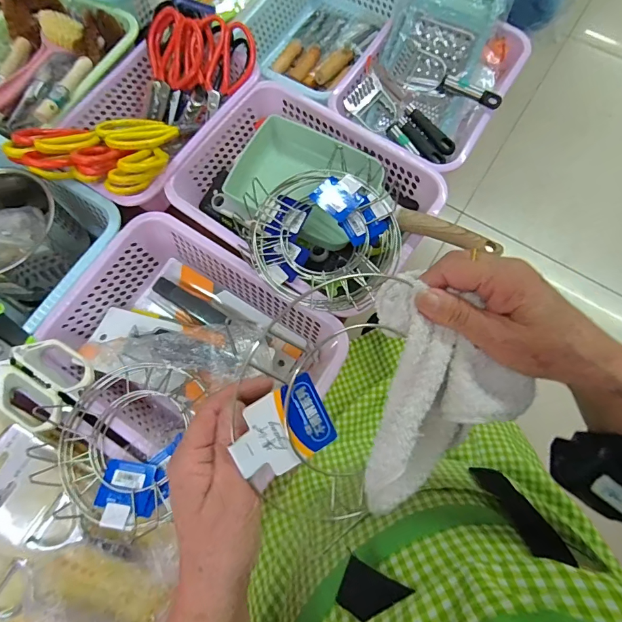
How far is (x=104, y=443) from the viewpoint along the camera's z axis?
444 millimetres

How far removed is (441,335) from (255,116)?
19.79 inches

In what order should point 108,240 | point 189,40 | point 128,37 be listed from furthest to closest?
point 128,37 > point 189,40 > point 108,240

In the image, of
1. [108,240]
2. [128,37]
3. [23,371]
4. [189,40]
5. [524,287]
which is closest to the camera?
[524,287]

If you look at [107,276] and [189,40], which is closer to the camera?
[107,276]

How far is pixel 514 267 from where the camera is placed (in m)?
0.24

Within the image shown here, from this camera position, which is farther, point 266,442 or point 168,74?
point 168,74

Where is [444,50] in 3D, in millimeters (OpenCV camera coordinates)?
(201, -393, 583)

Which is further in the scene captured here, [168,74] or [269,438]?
[168,74]

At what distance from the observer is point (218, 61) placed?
0.59 m

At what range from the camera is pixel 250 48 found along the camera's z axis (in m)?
0.58

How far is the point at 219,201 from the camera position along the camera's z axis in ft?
1.89

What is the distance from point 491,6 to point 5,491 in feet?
2.86

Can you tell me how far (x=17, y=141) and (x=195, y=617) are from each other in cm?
59.2

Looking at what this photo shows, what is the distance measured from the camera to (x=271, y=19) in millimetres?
682

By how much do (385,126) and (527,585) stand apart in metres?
0.58

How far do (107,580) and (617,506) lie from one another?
1.580 ft

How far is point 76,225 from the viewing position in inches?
22.83

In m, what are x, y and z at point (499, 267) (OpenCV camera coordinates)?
(0.119, -0.028, 0.245)

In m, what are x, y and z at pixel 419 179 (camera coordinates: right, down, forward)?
(0.154, -0.185, 0.547)

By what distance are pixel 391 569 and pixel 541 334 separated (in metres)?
0.20

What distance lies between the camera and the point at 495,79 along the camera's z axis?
63.7 cm

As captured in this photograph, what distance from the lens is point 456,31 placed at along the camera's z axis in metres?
0.58
